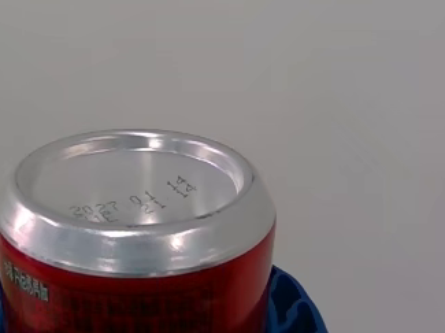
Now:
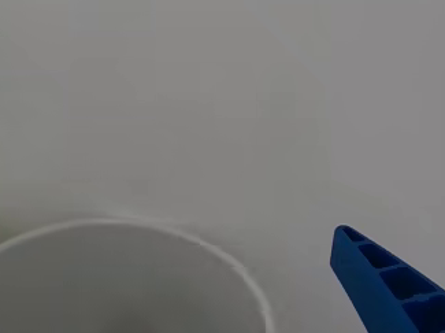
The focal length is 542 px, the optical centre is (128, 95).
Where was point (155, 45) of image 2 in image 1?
[229, 135]
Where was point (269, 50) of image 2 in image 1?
[415, 149]
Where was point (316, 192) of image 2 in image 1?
out of view
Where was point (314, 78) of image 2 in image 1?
out of view
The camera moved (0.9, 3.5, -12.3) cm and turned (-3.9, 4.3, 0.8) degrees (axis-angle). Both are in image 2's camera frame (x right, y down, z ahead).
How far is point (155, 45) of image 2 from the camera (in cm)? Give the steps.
Same point in image 1: (229, 135)
Lens distortion: small
Without the rotation = (229, 135) rotated by (3.9, -4.3, -0.8) degrees = (187, 97)
Parallax in y = 97 − 45 = 52 px
Pixels from centre = 97 − 95 = 2 px
Depth = (focal length × move down − pixels from centre × move ahead) ÷ parallax = (542 × 3.5 − 2 × (-12.3)) ÷ 52 = (1897 − (-24.6)) ÷ 52 = 1921.6 ÷ 52 = 37.0 cm
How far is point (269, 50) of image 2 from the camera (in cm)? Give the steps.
Same point in image 1: (415, 149)
Lens distortion: small
Without the rotation = (415, 149) rotated by (3.9, -4.3, -0.8) degrees = (364, 107)
Parallax in x = 364 − 269 = 95 px
Pixels from centre = 364 − 128 = 236 px
Depth = (focal length × move right − pixels from centre × move ahead) ÷ parallax = (542 × 0.9 − 236 × (-12.3)) ÷ 95 = (487.8 − (-2902.8)) ÷ 95 = 3390.6 ÷ 95 = 35.7 cm
